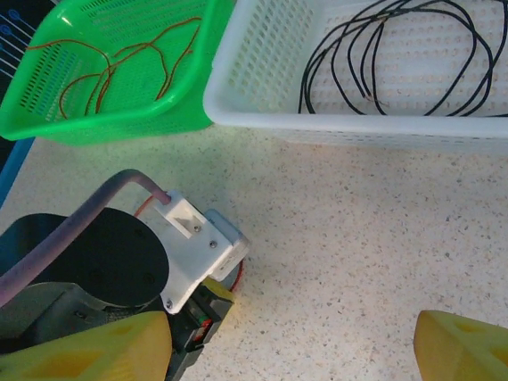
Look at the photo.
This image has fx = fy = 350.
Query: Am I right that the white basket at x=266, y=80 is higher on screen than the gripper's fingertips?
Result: Yes.
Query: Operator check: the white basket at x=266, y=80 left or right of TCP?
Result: Left, I think.
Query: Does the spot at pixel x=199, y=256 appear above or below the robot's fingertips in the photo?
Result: In the photo, the spot at pixel x=199, y=256 is above the robot's fingertips.
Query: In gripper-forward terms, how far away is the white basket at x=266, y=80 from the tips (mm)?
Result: 327 millimeters or so.
